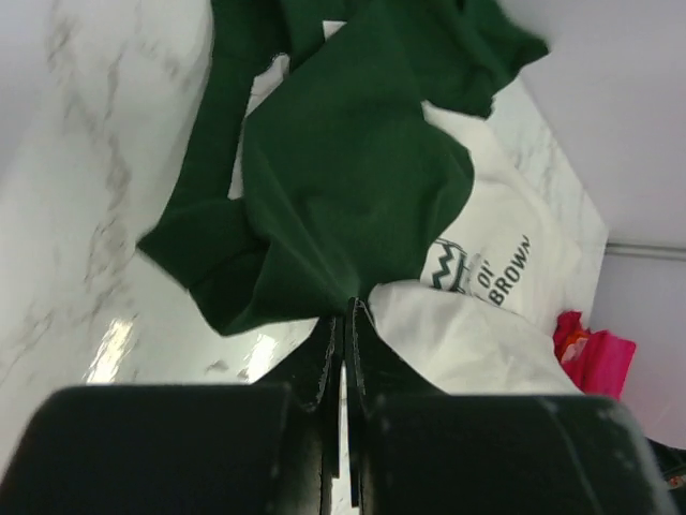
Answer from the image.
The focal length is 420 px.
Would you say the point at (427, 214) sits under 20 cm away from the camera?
nope
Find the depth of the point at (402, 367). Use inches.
around 3.6 in
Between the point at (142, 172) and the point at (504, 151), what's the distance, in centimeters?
around 39.6 cm
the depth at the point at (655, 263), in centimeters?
around 83.6 cm
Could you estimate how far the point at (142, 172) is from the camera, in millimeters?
around 218 mm
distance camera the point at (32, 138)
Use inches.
around 7.3 in
